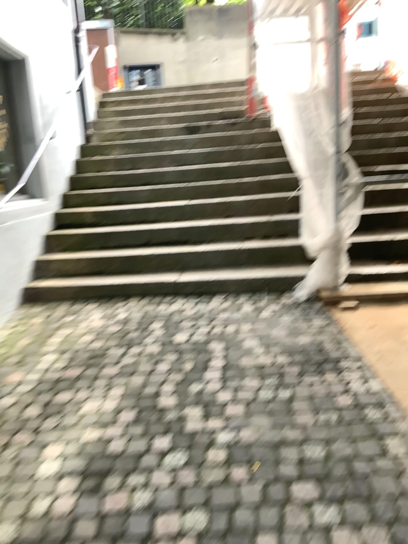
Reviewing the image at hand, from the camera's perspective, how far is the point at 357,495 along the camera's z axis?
1.65m

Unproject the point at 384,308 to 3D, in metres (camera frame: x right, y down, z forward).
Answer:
(1.19, 0.28, 2.98)

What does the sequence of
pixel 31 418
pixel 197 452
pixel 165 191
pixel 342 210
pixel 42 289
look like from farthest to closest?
pixel 165 191
pixel 42 289
pixel 342 210
pixel 31 418
pixel 197 452

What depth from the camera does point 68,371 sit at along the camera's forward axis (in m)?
2.58

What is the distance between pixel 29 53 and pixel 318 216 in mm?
3001

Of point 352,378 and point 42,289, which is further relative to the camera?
point 42,289

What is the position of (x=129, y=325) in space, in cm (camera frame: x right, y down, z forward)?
(-50, 40, 309)

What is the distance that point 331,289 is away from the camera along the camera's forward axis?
3.24 meters

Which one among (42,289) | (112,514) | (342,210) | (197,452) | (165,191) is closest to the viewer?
(112,514)

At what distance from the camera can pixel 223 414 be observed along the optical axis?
2143mm

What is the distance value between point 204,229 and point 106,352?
69.5 inches

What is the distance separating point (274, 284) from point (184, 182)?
1.88 m

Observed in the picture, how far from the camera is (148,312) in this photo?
3.25m

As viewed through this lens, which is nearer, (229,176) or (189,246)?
(189,246)

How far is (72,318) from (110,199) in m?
1.77

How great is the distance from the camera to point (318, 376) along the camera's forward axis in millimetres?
2348

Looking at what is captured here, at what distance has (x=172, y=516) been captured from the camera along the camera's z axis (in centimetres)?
164

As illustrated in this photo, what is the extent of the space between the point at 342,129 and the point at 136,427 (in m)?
2.34

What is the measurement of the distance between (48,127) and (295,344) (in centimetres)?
318

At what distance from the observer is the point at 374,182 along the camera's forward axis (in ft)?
14.3

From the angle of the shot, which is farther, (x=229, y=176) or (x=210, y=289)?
(x=229, y=176)

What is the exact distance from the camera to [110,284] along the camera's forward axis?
3.68 metres

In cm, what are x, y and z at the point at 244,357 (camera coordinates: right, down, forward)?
(24, 52, 260)
